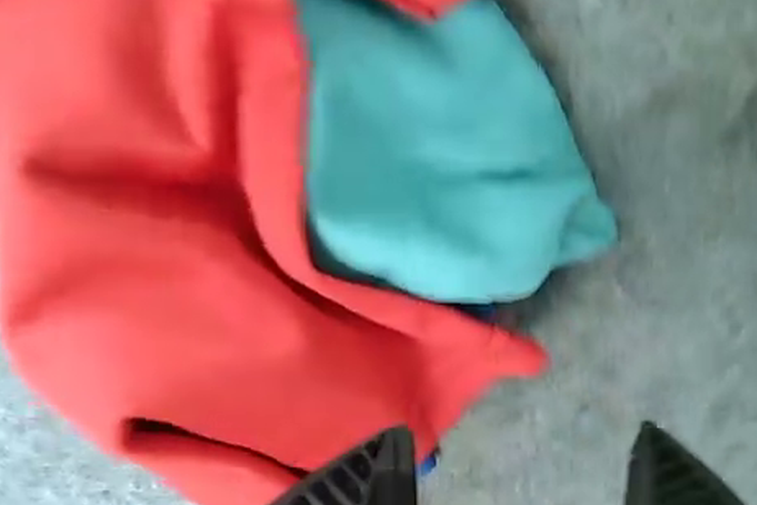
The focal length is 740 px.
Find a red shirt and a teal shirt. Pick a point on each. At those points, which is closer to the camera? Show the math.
Red shirt: at (118, 209), depth ≈ 17.5 cm
Teal shirt: at (430, 176), depth ≈ 20.8 cm
Comparison: 17.5 < 20.8
Closer to the camera: red shirt
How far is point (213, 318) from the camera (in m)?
0.180
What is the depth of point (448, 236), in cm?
19.8
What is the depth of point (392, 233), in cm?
19.0
